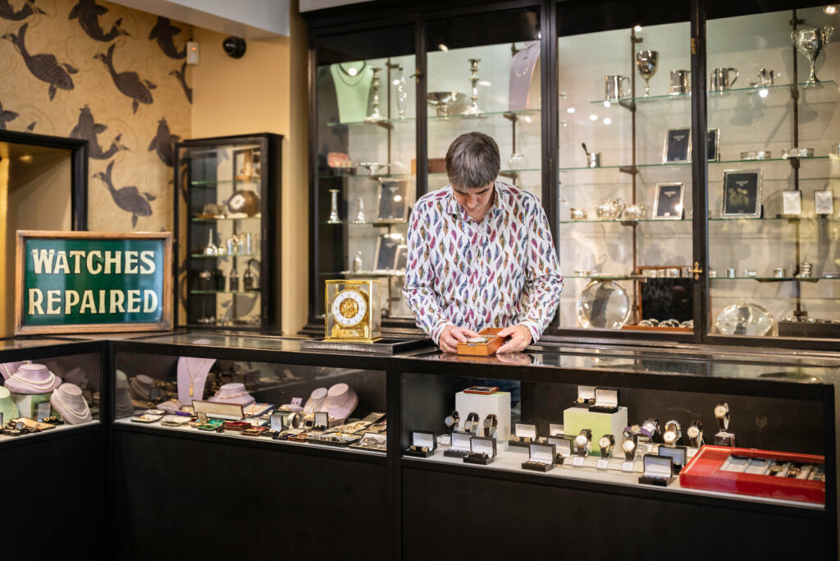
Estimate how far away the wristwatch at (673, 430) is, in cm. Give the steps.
Edge pixels: (672, 419), (672, 445)
Physical size ≈ 6.1 cm
Size in the image = 445 − 419 = 26 px
Focal length ≈ 750 px
Distance from the camera = focal length × physical size ÷ size in the image = 750 × 6.1 ÷ 26 = 176.0 cm
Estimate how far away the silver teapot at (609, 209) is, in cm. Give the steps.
Edge pixels: (596, 208), (624, 208)
Physical size ≈ 15.0 cm
Size in the image = 624 − 596 = 28 px
Distance from the camera = focal length × physical size ÷ size in the image = 750 × 15.0 ÷ 28 = 401.8 cm
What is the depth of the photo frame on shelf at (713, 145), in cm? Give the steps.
Edge pixels: (713, 128), (713, 161)
Physical size ≈ 15.7 cm
Size in the image = 161 − 128 = 33 px
Distance from the camera = focal length × physical size ÷ size in the image = 750 × 15.7 ÷ 33 = 356.8 cm
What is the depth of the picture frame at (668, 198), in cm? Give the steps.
Edge pixels: (668, 183), (668, 219)
Physical size ≈ 18.5 cm
Size in the image = 219 − 183 = 36 px
Distance from the camera = focal length × physical size ÷ size in the image = 750 × 18.5 ÷ 36 = 385.4 cm
